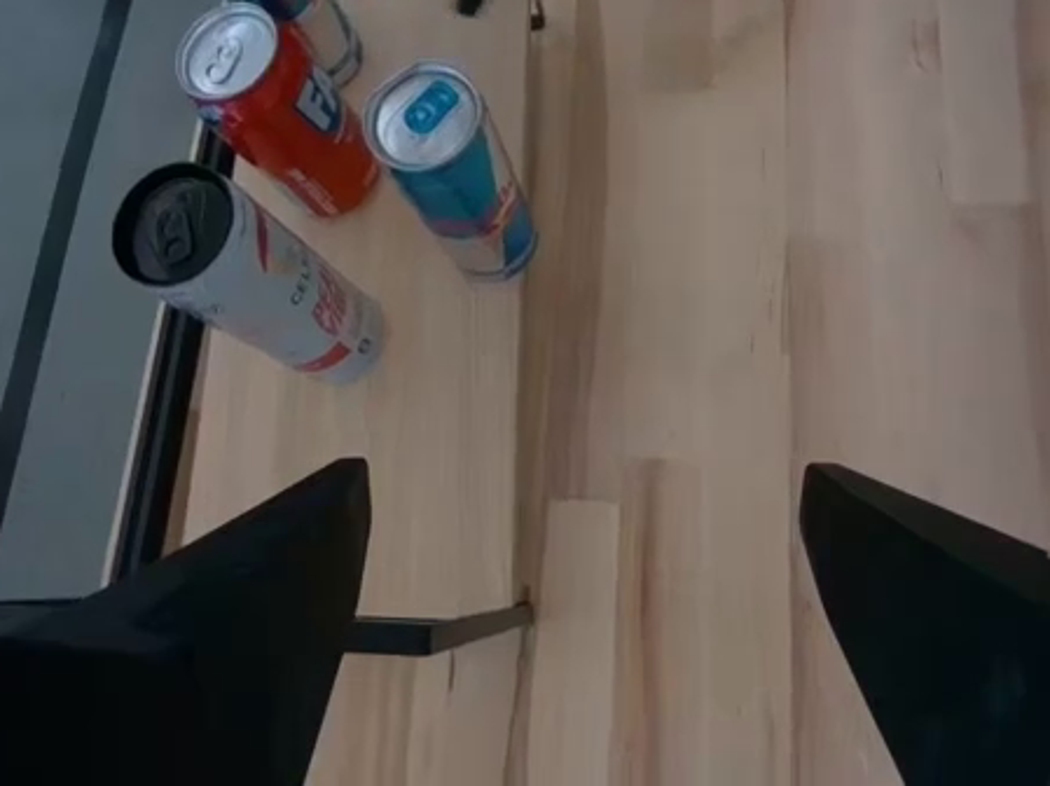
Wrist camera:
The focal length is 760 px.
Question: How far away from the viewer does the canned beverage located at x=253, y=80 sit?
[1] 35.8cm
[2] 21.9cm
Answer: [1]

Question: Tell me the actual length of the canned beverage located at x=253, y=80.
[1] 26.8cm
[2] 12.6cm
Answer: [2]

Question: Judging by the image, how wide do you think the can located at x=206, y=249 is?
[1] 5.2cm
[2] 9.5cm
[3] 17.5cm
Answer: [1]

Question: How wide should I open the fingers to get around the canned beverage located at x=253, y=80?
[1] 11.0cm
[2] 38.8cm
[3] 5.9cm
[4] 20.7cm
Answer: [3]

